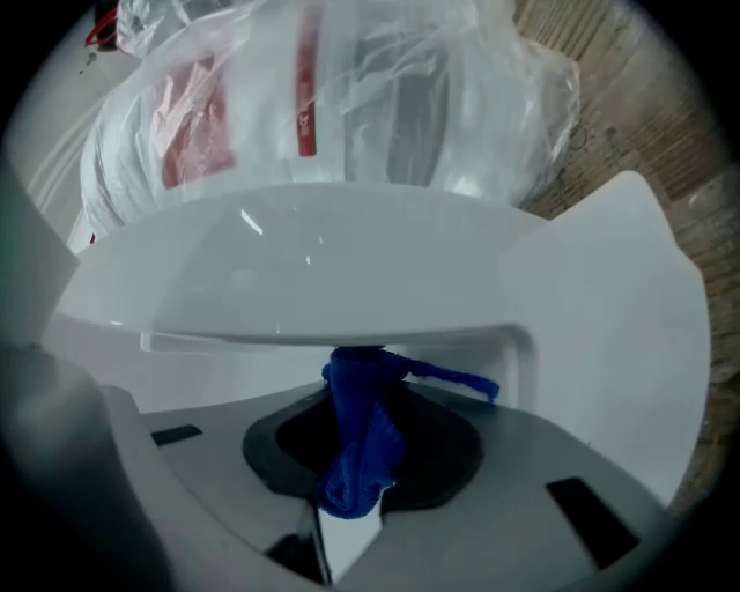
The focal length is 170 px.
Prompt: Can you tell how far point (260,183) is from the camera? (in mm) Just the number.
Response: 77

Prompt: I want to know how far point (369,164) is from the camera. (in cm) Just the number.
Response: 7.9

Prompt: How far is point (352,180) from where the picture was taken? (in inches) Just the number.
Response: 3.3

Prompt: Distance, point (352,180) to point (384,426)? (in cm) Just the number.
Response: 13.2

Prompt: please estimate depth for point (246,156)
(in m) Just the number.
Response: 0.064

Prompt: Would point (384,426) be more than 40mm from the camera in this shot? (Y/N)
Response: Y

